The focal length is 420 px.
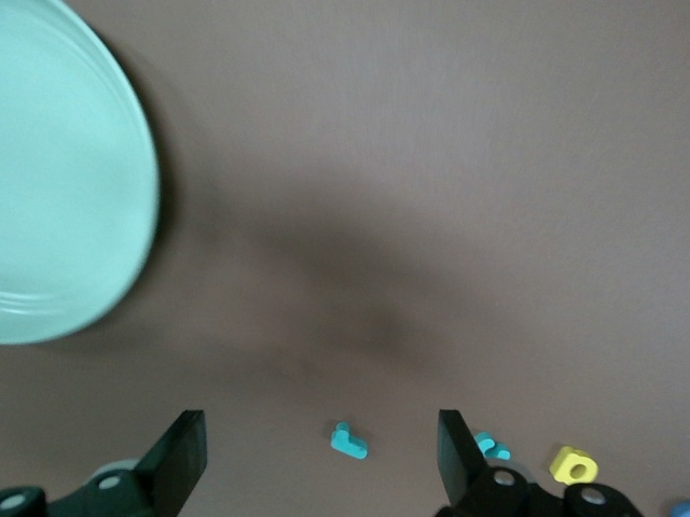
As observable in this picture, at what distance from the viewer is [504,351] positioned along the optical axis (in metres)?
0.264

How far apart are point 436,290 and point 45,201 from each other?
236mm

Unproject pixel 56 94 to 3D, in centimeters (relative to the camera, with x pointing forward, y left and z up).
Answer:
(22.6, 16.0, 9.3)

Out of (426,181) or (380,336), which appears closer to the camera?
(426,181)

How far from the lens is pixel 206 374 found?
0.894ft

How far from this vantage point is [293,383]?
0.895 feet

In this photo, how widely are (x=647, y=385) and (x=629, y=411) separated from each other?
0.022 metres

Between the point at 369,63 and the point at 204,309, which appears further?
the point at 204,309

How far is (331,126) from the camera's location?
23.2 cm

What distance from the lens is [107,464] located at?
0.292 metres

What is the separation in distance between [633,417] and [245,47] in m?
0.331

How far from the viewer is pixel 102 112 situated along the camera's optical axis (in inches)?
8.97

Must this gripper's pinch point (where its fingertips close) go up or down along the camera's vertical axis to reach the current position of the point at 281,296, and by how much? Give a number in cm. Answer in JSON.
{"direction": "up", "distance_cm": 4.2}

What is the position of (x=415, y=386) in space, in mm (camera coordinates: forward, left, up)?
(271, -44, -80)

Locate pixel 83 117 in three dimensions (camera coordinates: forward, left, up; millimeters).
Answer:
(229, 147, 81)

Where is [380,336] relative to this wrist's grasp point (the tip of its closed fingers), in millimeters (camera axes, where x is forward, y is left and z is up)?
(99, -30, 16)

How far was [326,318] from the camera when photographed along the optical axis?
26.1cm

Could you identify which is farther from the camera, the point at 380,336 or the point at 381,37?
the point at 380,336

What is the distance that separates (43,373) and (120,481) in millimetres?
224

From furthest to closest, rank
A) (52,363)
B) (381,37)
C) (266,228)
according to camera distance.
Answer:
(52,363)
(266,228)
(381,37)

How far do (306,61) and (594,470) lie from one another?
1.033 ft

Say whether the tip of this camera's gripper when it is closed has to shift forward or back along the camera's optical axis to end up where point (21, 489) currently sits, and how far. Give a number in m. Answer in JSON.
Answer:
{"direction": "back", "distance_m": 0.064}

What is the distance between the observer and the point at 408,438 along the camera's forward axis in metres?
0.281

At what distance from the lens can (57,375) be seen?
10.83 inches

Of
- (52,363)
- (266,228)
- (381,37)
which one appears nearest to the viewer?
(381,37)

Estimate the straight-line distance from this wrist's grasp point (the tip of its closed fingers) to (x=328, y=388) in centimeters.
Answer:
11.0

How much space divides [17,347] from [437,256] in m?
0.276
